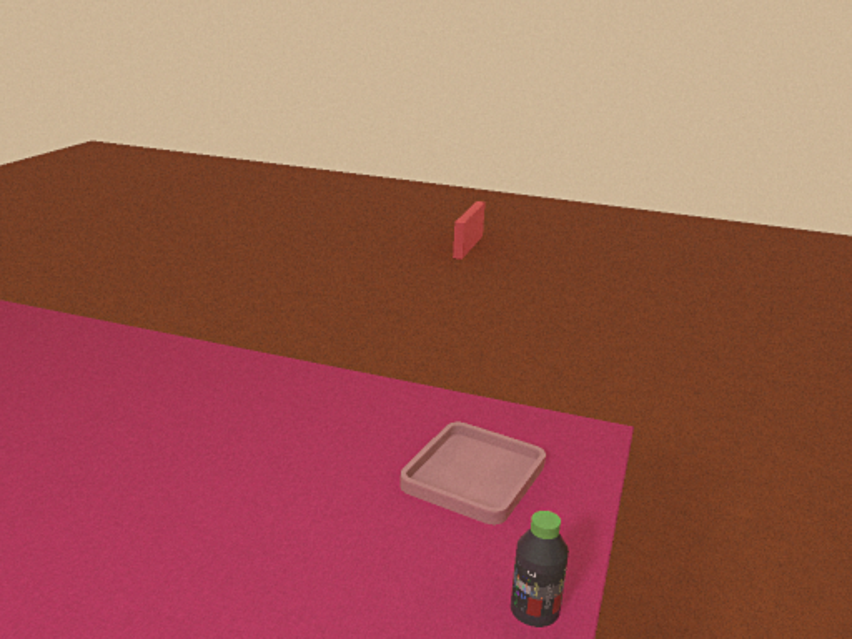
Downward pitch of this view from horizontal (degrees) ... 25
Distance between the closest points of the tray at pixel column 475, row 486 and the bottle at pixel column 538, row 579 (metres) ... 0.116
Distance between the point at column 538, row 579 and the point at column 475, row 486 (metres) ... 0.253
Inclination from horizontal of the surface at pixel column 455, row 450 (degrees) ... 0
